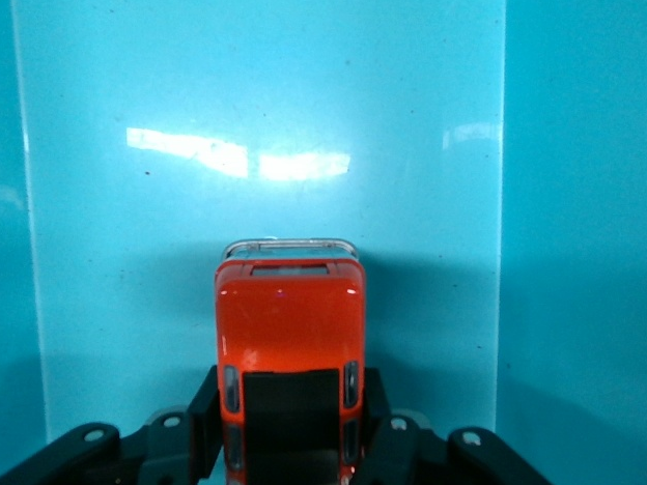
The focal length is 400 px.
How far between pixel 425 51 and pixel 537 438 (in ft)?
0.591

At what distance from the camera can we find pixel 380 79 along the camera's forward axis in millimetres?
187

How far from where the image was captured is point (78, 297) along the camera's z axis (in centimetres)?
18.4

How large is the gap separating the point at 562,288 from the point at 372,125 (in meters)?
0.106

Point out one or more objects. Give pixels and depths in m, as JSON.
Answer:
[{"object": "box floor", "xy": [302, 96], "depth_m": 0.186}, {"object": "bus", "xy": [289, 325], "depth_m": 0.118}]

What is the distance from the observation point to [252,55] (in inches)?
7.23

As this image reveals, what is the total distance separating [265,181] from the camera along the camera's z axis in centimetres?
18.7

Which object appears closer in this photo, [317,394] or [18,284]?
[317,394]

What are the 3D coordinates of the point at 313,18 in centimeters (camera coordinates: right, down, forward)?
(-0.5, -10.3, 18.4)

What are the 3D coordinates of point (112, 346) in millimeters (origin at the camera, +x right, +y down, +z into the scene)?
(-100, 49, 189)

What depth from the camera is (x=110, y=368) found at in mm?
189

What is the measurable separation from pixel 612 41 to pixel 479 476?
0.139 meters

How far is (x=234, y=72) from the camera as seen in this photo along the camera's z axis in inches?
7.24

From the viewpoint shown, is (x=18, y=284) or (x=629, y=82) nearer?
(x=629, y=82)

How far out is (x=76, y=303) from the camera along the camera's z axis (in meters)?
0.184

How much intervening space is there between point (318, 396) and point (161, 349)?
0.103m

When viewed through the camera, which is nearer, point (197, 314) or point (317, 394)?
point (317, 394)

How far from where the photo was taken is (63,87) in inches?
6.97
